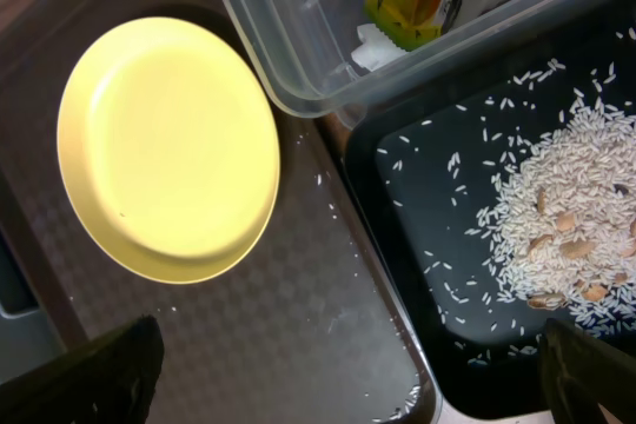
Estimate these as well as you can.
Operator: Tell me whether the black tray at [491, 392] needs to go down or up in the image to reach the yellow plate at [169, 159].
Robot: up
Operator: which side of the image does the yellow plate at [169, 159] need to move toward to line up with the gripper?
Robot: right
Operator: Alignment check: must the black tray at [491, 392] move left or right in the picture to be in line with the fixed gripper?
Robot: left
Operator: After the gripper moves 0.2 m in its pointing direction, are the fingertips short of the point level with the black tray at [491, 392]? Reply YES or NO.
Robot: NO
